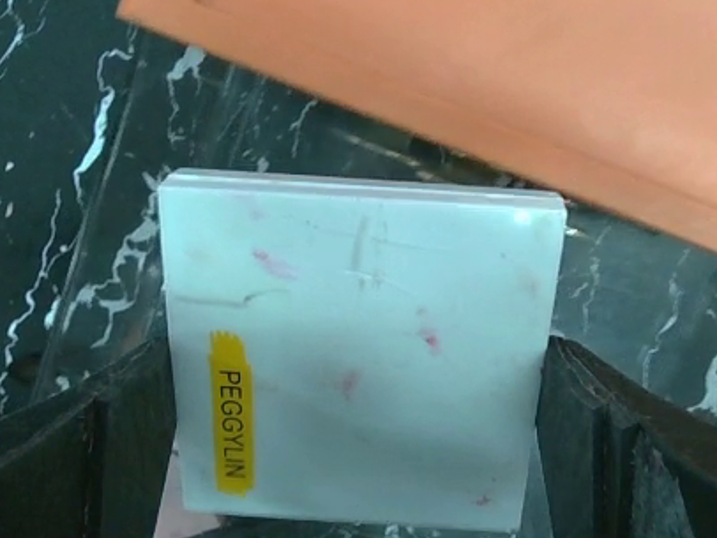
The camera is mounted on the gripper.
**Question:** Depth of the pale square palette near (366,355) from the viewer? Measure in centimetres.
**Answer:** 13.7

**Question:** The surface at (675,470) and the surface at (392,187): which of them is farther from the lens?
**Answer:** surface at (392,187)

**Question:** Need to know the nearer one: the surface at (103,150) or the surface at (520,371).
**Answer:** surface at (520,371)

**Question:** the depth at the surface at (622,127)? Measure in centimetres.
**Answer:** 13.4

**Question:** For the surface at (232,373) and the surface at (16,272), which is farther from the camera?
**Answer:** surface at (16,272)

